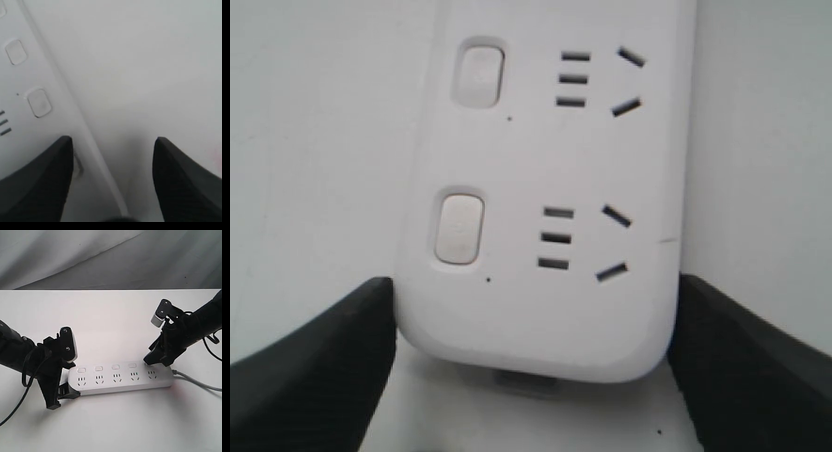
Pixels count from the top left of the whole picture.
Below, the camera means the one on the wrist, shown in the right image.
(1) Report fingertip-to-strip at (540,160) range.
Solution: Approx. 4.3 cm
